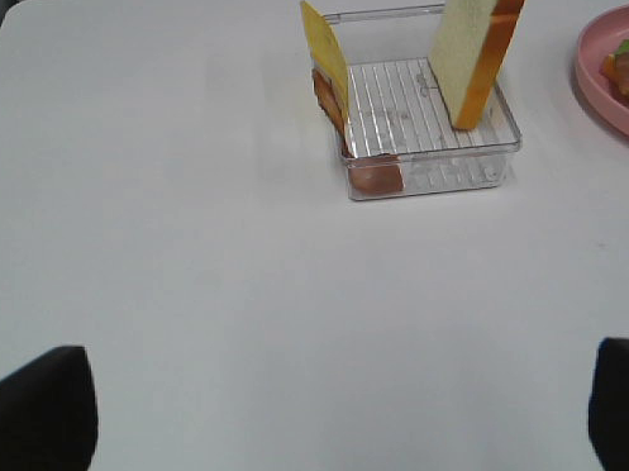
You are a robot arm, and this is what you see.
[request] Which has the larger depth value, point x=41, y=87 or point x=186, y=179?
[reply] point x=41, y=87
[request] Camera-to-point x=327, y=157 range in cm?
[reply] 51.2
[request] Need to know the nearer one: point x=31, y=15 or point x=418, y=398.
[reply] point x=418, y=398
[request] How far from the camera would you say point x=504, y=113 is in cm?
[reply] 47.2
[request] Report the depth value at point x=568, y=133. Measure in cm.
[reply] 51.8
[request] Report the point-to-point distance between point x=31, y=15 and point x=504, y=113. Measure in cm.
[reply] 49.4
